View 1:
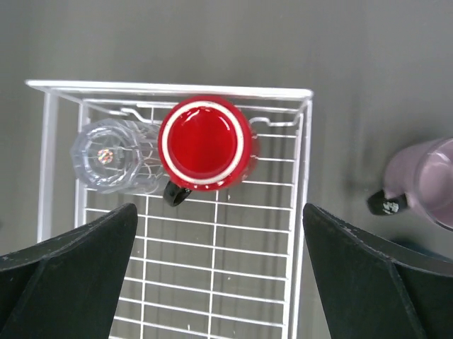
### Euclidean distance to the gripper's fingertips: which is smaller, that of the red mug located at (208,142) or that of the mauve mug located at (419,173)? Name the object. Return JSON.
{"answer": "red mug"}

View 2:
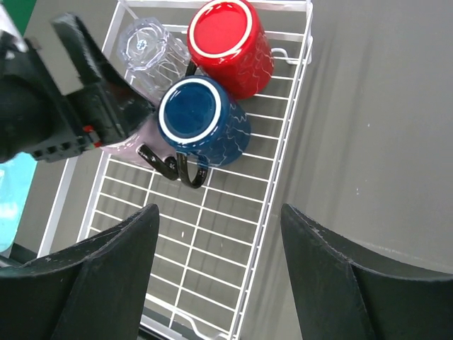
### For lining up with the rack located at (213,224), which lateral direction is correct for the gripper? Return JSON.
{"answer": "left"}

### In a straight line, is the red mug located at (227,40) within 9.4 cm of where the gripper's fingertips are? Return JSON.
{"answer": false}

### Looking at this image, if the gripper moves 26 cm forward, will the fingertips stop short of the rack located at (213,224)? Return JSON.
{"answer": false}

